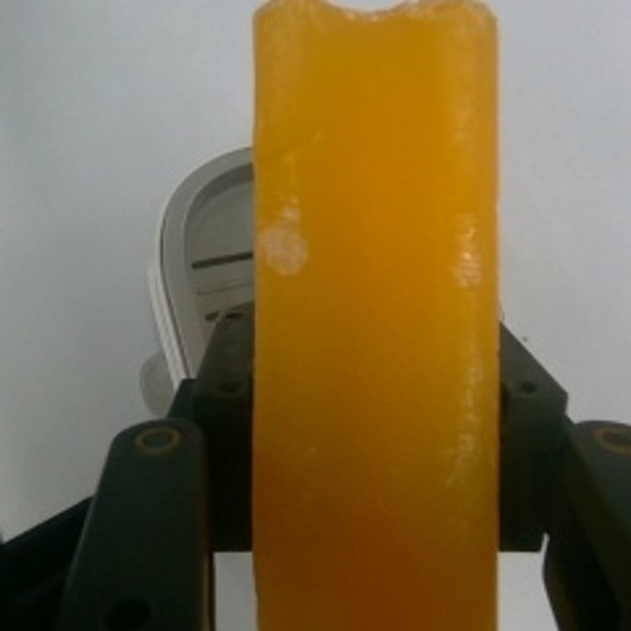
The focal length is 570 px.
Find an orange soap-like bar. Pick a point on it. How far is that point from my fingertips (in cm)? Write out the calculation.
Where the fingertips would meet: at (349, 348), depth ≈ 11.2 cm
Orange soap-like bar: at (377, 109), depth ≈ 7.0 cm
Ahead = object depth − fingertip depth = 7.0 − 11.2 = -4.2 cm
Right of the fingertips ≈ 0.0 cm
Down from the fingertips ≈ -3.2 cm
Straight-line distance = √(ahead² + right² + down²) = √((-4.2)² + 0.0² + (-3.2)²) = 5.3 cm
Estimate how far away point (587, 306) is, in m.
0.219
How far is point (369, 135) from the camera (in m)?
0.070
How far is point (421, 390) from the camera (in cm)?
7.0
